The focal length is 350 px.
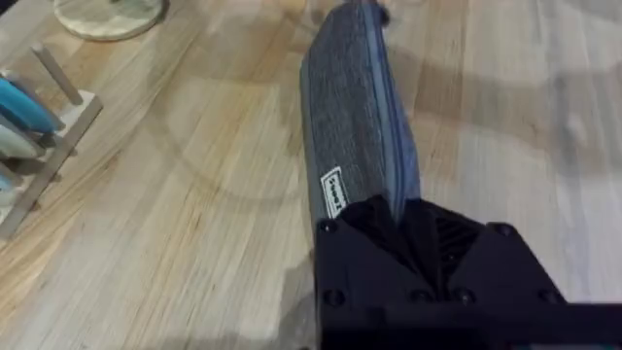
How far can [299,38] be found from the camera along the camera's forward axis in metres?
0.37

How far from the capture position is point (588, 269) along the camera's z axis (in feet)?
0.92

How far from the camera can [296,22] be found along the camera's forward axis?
382 millimetres

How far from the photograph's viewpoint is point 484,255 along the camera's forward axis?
118mm

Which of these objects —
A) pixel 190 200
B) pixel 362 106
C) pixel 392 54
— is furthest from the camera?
pixel 392 54

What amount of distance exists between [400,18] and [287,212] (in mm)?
275

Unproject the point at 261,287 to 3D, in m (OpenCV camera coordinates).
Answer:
(-0.032, 0.076, 0.246)

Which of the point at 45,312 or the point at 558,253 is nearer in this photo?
the point at 45,312

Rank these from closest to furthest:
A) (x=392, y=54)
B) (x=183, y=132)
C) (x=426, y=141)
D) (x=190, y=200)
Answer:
1. (x=190, y=200)
2. (x=183, y=132)
3. (x=426, y=141)
4. (x=392, y=54)

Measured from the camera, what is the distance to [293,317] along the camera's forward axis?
24.0 centimetres

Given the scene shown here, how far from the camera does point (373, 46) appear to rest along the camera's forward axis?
22.8 centimetres

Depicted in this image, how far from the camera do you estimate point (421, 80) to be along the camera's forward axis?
1.186 feet

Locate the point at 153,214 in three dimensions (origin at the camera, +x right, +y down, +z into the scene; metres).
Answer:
(-0.115, 0.027, 0.263)

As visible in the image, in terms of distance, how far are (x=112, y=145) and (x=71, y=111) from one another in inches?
1.55

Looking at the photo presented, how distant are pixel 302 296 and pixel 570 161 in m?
0.28

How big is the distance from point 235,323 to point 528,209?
254 mm

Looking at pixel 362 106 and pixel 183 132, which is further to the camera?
pixel 183 132

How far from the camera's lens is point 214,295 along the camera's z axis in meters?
0.24

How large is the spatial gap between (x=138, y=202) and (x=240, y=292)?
0.339 ft

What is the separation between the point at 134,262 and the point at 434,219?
204 mm

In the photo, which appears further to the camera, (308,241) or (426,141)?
(426,141)

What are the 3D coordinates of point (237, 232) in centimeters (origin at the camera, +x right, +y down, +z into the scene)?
(-5.3, 4.0, 26.3)

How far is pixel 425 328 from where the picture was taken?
8.5 cm
